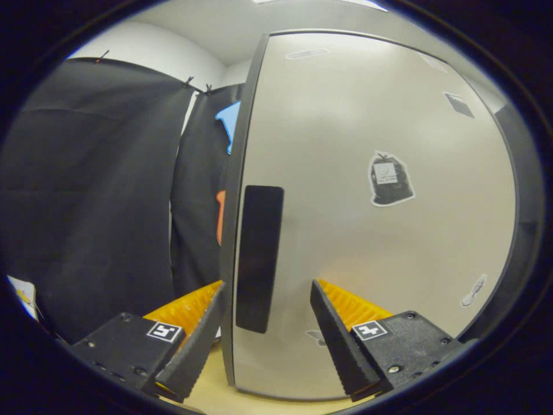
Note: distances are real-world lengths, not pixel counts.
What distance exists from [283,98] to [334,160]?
9.9 cm

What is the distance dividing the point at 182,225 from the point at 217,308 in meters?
0.744

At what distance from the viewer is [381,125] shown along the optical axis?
136mm

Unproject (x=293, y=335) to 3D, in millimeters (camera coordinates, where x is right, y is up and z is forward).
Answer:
(20, -151, 151)

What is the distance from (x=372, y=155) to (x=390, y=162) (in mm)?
17

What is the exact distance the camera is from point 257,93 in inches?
7.14

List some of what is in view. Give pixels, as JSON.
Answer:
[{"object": "dark handle", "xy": [259, 259]}]

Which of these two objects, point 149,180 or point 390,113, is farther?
point 149,180

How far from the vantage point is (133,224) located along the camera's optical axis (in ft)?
2.020

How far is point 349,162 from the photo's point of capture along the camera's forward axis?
14.6 centimetres

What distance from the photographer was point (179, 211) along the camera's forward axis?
2.482ft

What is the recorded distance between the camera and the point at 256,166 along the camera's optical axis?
0.571 ft

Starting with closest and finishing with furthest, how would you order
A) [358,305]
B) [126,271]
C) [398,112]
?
[358,305], [398,112], [126,271]

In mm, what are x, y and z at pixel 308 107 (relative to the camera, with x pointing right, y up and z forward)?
(34, 114, 160)

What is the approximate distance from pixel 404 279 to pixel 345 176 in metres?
0.116

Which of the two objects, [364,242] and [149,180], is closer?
[364,242]

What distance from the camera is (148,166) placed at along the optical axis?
25.95 inches

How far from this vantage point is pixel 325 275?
0.147 metres
